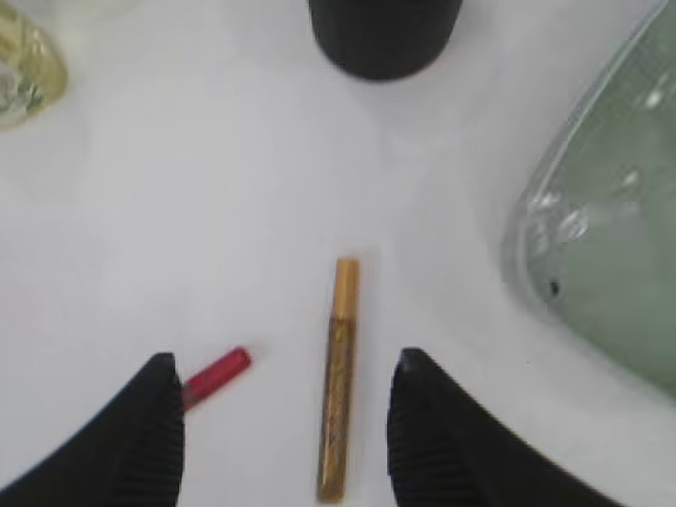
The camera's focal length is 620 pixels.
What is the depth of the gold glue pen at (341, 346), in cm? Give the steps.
Real size ≈ 12.5 cm
Edges: (329, 503), (348, 258)
Apparent size = √((348 - 329)² + (503 - 258)²) = 246 px
Distance = focal length × real size / apparent size = 620 × 12.5 / 246 = 31.5 cm
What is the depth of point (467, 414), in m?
0.09
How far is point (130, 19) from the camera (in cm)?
36.5
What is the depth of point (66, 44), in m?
0.37
